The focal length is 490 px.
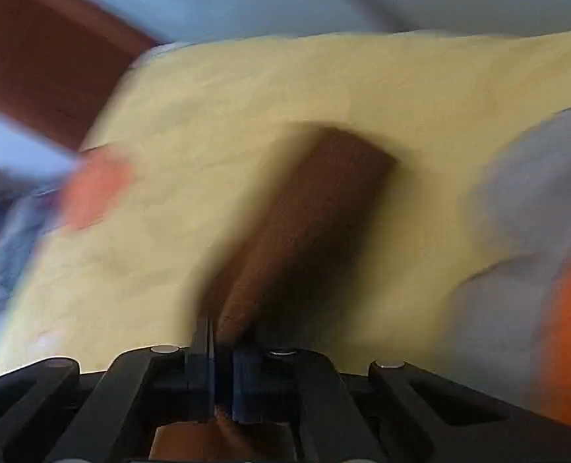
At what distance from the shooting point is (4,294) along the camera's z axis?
166.4 centimetres

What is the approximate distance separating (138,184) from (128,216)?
30 millimetres

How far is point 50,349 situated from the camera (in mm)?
375

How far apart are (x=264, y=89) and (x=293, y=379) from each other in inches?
7.83

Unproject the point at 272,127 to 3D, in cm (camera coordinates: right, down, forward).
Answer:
(-0.6, -5.1, 23.5)

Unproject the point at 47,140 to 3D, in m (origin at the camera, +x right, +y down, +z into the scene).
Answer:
(-1.084, -0.417, 2.026)

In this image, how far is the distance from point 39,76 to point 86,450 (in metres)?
2.305

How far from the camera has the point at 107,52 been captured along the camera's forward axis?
2.100 meters

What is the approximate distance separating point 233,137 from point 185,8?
0.757 meters

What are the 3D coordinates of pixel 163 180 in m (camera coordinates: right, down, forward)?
(-0.081, -0.034, 0.317)

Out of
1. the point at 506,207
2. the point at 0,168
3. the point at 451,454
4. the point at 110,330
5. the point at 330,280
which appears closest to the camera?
the point at 451,454

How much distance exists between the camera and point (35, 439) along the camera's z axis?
6.5 centimetres

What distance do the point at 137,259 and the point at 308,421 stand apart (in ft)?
0.808

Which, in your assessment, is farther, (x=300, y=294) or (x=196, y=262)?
(x=196, y=262)

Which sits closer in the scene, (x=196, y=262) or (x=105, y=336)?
(x=196, y=262)

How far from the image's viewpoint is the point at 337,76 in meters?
0.214

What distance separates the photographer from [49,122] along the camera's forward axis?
2018mm

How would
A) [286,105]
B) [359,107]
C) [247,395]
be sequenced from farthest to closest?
[286,105], [359,107], [247,395]

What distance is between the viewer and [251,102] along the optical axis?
266mm

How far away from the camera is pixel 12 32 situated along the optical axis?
1.846 metres

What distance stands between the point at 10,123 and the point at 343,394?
2.291 m

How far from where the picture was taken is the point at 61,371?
0.267 feet

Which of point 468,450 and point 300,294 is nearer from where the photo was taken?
point 468,450
